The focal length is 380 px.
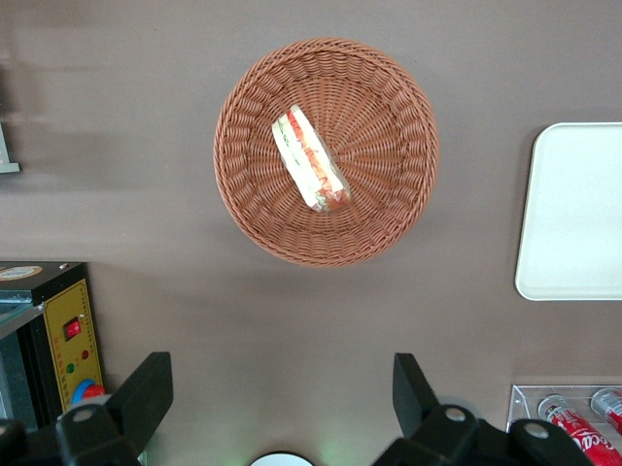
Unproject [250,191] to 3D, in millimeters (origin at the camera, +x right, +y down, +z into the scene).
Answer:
(-90, -66, 536)

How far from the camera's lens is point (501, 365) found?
62.6 centimetres

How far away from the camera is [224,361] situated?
25.03 inches

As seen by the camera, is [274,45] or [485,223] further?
[485,223]

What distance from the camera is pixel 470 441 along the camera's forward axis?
0.310 feet

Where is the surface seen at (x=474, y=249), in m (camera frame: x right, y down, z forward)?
(0.246, 0.017, 0.574)

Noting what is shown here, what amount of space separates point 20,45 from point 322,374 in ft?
2.154

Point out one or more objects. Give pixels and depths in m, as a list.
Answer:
- sandwich (309, 160): 0.448 m
- basket (244, 204): 0.525 m

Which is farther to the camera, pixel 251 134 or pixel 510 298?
pixel 510 298

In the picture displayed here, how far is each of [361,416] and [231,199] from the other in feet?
1.447

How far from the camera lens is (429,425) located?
0.330 ft

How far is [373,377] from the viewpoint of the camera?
638 millimetres

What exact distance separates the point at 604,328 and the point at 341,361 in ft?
1.399

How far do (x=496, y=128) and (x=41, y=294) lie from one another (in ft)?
2.162

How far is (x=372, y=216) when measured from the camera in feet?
1.793

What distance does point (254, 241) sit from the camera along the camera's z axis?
0.522 metres

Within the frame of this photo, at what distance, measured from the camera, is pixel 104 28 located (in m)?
0.506

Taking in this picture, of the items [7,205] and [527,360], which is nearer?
[7,205]
